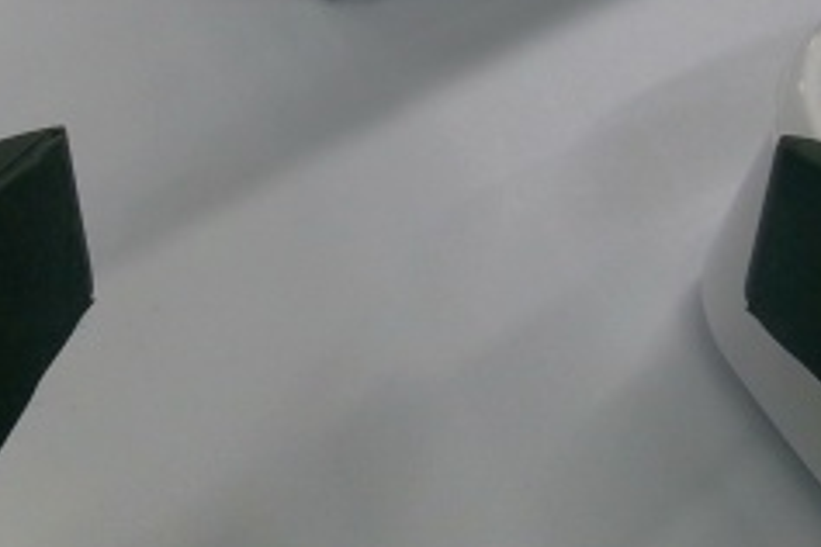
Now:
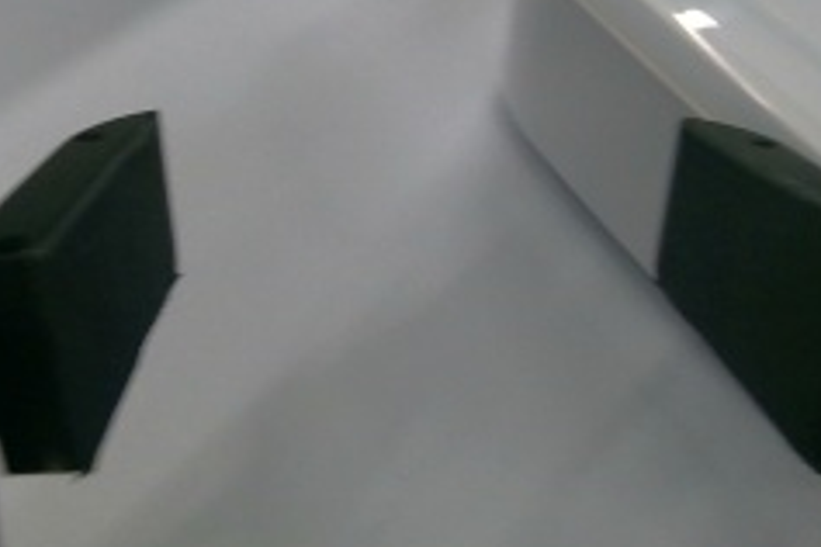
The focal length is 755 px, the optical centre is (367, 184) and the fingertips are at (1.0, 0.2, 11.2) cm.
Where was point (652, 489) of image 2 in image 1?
out of view
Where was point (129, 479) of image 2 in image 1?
out of view
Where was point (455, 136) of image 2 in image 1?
[633, 344]
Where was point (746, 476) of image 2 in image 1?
out of view
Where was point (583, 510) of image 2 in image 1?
out of view
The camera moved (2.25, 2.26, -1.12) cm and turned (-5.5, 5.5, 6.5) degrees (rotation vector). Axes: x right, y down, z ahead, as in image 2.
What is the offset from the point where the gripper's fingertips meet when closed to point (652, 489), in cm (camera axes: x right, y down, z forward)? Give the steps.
Same point in image 1: out of view, so can't triangulate
Depth ≈ 13.0 cm
Right of the camera = (x - centre x) × depth / focal length = (652 - 367) × 13.0 / 755 = 4.9 cm
Down from the camera = (y - centre y) × depth / focal length = (489 - 184) × 13.0 / 755 = 5.3 cm
From the fingertips = (right, down, depth) - fingertips = (4.9, 5.3, 13.0) - (1.0, 0.2, 11.2) = (3.9, 5.1, 1.8) cm
Between the fingers? no
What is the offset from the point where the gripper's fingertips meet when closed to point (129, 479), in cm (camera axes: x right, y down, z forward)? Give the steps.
Same point in image 1: out of view, so can't triangulate
Depth ≈ 13.4 cm
Right of the camera = (x - centre x) × depth / focal length = (129 - 367) × 13.4 / 755 = -4.2 cm
Down from the camera = (y - centre y) × depth / focal length = (479 - 184) × 13.4 / 755 = 5.2 cm
From the fingertips = (right, down, depth) - fingertips = (-4.2, 5.2, 13.4) - (1.0, 0.2, 11.2) = (-5.2, 5.0, 2.2) cm
Between the fingers? no
